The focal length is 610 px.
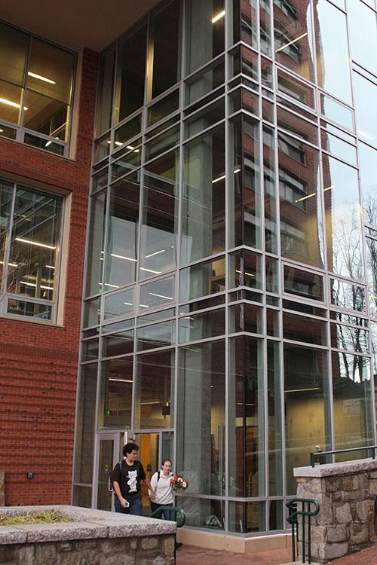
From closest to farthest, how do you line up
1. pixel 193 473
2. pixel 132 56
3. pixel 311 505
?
pixel 311 505 → pixel 193 473 → pixel 132 56

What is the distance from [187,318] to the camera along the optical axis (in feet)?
41.0

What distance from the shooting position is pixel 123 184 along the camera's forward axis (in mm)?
15820

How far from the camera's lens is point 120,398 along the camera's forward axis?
45.9ft

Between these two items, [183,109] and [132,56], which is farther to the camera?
[132,56]

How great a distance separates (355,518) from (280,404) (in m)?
2.82

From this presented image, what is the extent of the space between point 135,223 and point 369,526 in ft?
28.9

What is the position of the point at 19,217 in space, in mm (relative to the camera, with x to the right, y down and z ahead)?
(-4390, -1699, 15805)

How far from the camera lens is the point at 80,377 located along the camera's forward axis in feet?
51.0

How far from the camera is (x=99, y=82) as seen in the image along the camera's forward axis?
58.7 feet

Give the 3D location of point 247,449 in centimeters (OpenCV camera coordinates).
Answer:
(104, 294, 1068)

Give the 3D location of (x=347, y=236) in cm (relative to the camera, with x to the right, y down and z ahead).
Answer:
(369, -105, 1403)

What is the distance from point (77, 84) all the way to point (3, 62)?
6.96ft

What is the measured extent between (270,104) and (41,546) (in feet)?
33.5

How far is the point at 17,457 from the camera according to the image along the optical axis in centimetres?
1413

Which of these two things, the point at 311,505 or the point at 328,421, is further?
the point at 328,421

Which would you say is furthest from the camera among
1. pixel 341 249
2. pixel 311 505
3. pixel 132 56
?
pixel 132 56

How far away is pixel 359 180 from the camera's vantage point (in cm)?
1469

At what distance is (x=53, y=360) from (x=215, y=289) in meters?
5.38

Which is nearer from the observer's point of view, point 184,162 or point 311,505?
point 311,505

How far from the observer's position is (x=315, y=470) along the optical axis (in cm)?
852

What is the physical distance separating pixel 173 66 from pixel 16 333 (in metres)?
7.62

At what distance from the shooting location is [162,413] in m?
12.5
